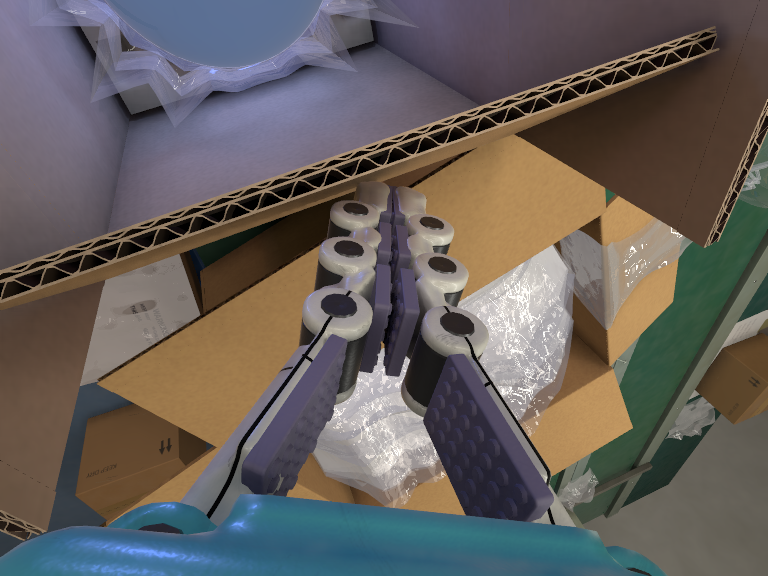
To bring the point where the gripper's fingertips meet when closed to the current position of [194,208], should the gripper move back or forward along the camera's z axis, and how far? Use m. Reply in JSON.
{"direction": "back", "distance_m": 0.038}

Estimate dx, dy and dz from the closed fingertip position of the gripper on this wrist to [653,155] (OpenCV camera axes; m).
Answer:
(0.107, -0.035, 0.026)

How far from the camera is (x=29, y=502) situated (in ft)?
0.429

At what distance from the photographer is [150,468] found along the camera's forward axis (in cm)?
142.8

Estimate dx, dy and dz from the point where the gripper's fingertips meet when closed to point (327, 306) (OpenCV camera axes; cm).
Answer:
(-1.2, 2.2, -5.8)

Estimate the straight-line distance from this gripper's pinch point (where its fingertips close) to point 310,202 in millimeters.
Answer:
43

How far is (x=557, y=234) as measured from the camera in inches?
13.76

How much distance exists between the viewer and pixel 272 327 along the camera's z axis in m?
0.303

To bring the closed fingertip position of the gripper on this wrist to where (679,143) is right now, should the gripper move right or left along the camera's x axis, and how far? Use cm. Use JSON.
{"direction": "right", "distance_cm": 10.9}

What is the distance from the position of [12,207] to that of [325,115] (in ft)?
0.659

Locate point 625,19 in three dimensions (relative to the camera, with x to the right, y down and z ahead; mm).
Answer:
(90, -100, 163)

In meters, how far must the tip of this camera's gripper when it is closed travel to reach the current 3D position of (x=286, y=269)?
0.144

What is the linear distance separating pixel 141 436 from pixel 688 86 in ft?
5.790

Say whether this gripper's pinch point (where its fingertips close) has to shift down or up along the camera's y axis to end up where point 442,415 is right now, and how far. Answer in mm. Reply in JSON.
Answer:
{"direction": "down", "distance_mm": 45}

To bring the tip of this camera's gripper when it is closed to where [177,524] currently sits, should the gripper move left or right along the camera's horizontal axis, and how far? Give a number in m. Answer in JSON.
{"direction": "left", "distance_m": 0.025}

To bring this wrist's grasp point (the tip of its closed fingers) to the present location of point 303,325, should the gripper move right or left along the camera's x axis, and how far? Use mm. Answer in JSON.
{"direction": "left", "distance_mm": 18}

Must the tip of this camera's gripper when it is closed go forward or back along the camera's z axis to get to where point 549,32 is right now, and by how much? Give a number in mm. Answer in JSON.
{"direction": "forward", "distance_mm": 53}

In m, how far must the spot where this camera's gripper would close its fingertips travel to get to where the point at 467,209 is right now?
0.166

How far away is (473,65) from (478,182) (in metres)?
0.072

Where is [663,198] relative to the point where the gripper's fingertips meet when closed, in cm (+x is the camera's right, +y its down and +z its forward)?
(11.3, -1.8, 2.9)
